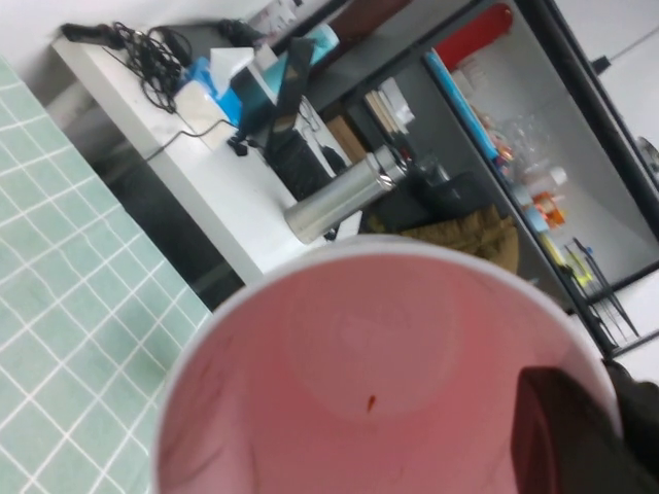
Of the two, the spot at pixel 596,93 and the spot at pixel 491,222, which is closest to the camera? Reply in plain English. When the spot at pixel 596,93 and the spot at pixel 491,222 are compared by distance to the camera, the closer is the spot at pixel 491,222.
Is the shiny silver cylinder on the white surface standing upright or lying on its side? Lying on its side
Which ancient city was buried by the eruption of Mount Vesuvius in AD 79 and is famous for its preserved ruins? Pompeii
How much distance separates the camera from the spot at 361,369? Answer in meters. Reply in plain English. Along the camera's viewing axis, the spot at 361,369 is 0.17m out.
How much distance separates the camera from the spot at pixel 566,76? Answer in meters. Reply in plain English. In camera coordinates, the spot at pixel 566,76 has a depth of 2.48m.
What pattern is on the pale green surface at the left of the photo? A grid of white lines
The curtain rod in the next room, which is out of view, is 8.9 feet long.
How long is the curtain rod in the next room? The curtain rod is 8.9 feet long.
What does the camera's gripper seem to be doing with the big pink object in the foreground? Holding or handling it up close
